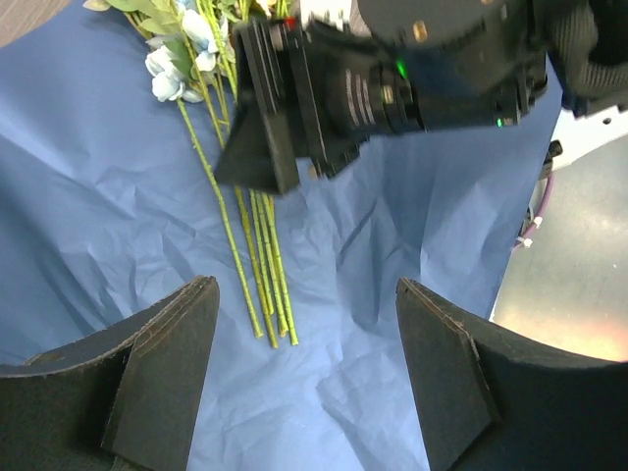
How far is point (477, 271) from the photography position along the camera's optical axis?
1.123 feet

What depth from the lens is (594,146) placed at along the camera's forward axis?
0.31m

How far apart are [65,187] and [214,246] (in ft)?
0.50

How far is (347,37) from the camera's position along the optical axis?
226 millimetres

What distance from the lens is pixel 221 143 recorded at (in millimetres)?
413

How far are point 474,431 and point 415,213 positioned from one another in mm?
300

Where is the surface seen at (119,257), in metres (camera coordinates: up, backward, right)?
(-0.020, -0.377, -0.193)

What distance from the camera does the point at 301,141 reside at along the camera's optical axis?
24.9 cm

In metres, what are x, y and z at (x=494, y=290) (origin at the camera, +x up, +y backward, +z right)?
(-0.047, -0.335, 0.157)

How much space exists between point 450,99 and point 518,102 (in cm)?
3.2

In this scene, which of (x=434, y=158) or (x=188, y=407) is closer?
(x=188, y=407)

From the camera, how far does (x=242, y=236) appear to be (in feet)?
1.32

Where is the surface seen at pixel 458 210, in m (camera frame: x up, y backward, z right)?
(0.024, -0.338, 0.126)

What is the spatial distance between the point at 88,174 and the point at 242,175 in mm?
210

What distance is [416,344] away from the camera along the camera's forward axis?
0.12 meters

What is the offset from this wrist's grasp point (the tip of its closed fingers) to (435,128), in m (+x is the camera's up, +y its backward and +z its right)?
(0.079, -0.063, 0.070)

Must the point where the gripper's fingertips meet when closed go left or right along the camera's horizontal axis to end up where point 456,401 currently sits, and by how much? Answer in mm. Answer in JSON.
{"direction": "right", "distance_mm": 36}

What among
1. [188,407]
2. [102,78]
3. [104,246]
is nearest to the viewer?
[188,407]

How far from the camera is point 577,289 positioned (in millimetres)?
458

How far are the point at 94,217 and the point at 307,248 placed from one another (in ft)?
0.71

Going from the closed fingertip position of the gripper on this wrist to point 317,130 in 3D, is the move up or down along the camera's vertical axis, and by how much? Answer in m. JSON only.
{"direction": "up", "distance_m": 0.081}

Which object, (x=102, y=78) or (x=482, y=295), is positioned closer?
(x=482, y=295)

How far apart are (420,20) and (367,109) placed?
0.09m

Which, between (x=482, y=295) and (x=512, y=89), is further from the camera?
(x=482, y=295)

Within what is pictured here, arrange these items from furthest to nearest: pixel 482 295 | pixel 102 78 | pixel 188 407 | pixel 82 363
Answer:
pixel 102 78
pixel 482 295
pixel 188 407
pixel 82 363

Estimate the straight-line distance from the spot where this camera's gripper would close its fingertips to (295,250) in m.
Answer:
0.26

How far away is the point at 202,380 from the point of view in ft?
0.42
